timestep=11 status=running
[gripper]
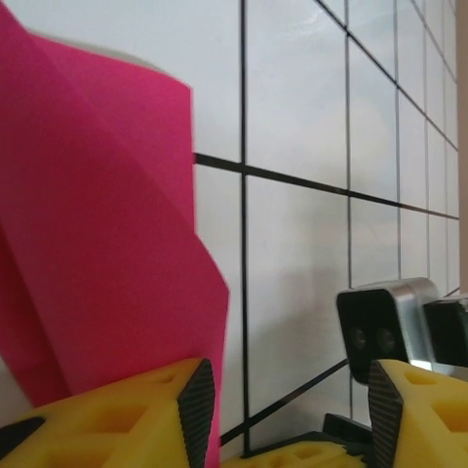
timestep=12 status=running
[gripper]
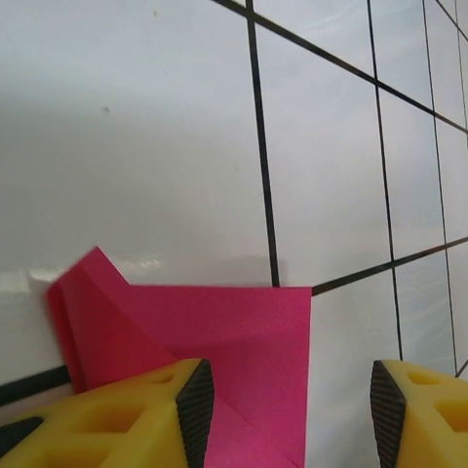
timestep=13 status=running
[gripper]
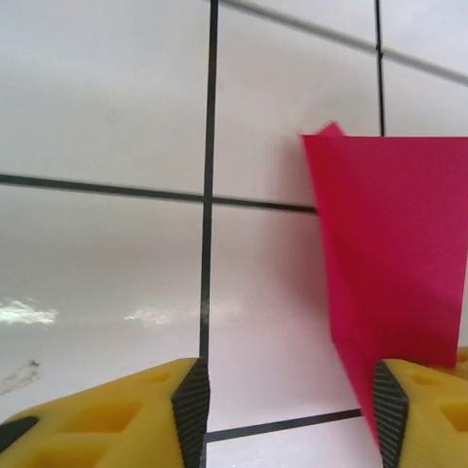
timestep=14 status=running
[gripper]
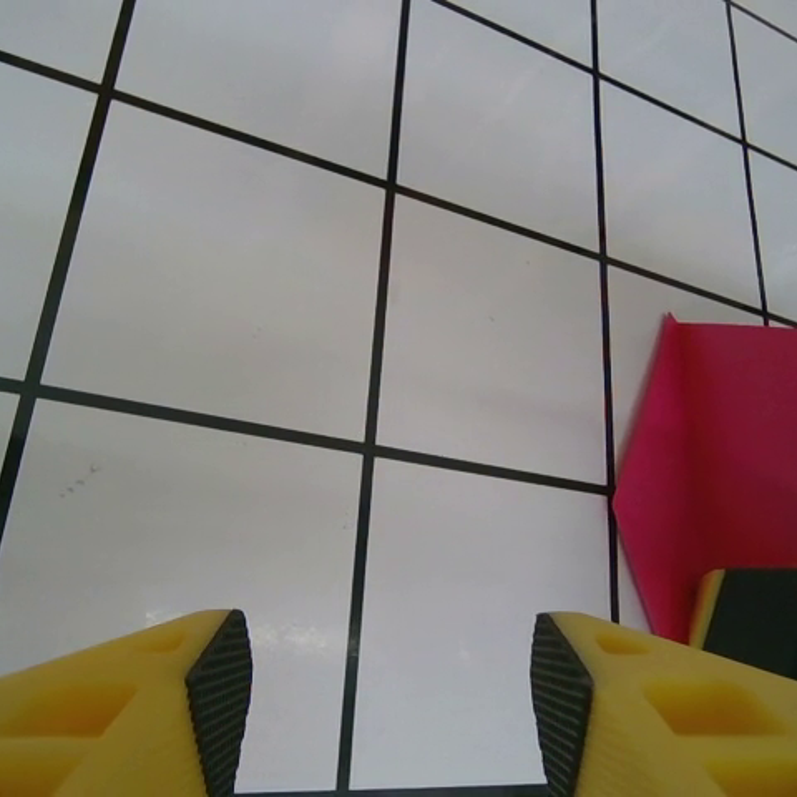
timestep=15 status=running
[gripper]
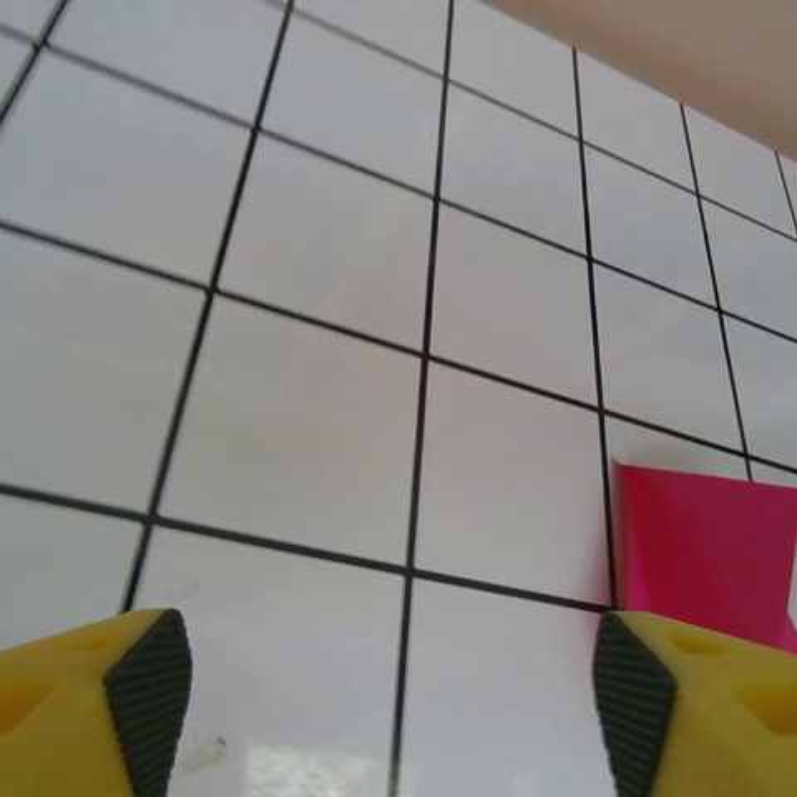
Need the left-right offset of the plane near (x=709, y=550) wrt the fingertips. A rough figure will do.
Right by 15 centimetres.
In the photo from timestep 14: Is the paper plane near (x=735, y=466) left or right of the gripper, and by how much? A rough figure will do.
Right by 14 centimetres.
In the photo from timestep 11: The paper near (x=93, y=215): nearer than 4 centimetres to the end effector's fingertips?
No.
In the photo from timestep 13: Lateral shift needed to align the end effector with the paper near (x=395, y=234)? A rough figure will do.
Right by 4 centimetres.
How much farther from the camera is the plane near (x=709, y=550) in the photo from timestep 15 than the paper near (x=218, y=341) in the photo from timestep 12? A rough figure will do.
19 centimetres.
